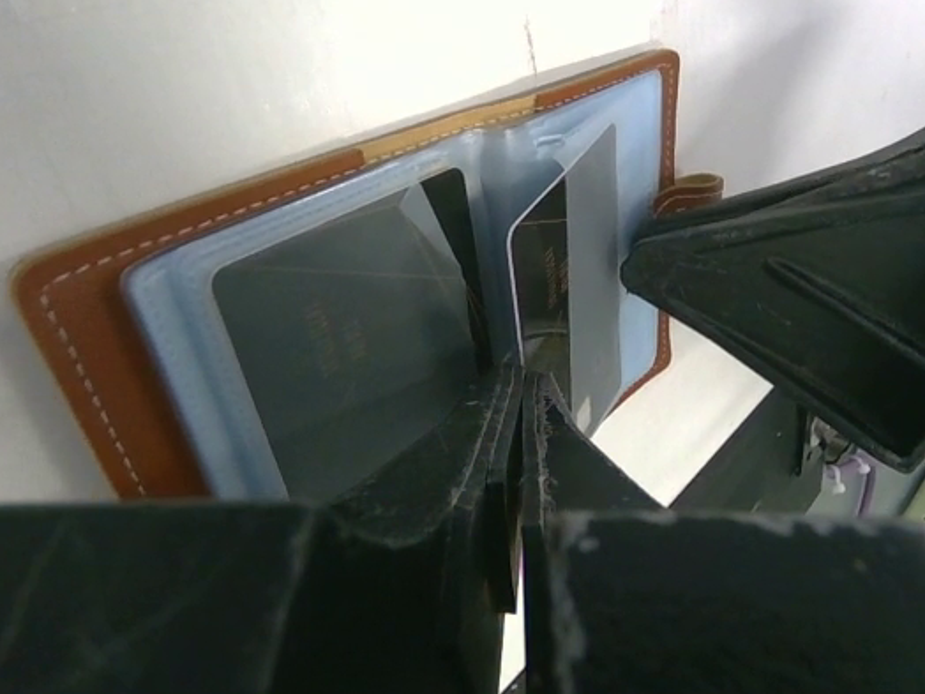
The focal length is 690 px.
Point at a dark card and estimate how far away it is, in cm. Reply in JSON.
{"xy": [325, 350], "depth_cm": 12.8}
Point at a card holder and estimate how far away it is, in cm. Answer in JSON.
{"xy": [78, 325], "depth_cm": 9.9}
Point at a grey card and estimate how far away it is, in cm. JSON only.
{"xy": [572, 253], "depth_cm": 16.3}
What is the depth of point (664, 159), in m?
0.197
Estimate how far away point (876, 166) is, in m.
0.155
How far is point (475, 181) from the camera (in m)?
0.138
